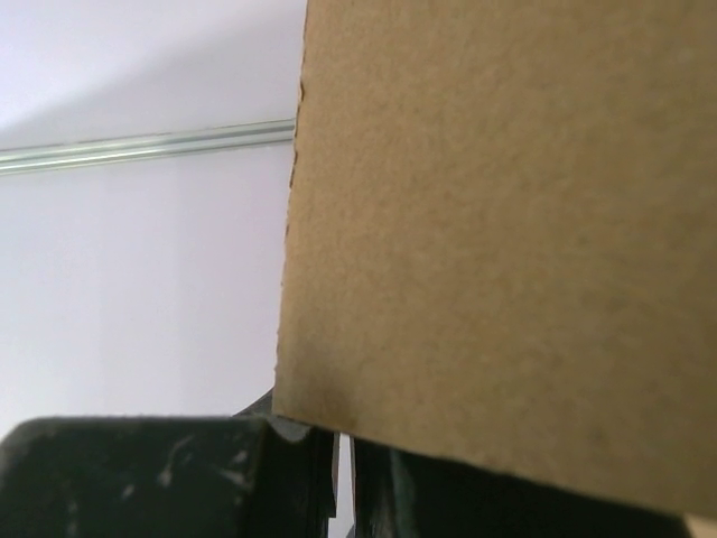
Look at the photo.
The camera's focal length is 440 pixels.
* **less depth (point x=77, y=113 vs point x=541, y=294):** point x=541, y=294
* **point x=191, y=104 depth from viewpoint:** 676 millimeters
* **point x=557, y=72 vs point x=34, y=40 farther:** point x=34, y=40
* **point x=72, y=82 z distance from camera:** 589 millimeters
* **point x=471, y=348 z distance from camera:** 55 millimeters
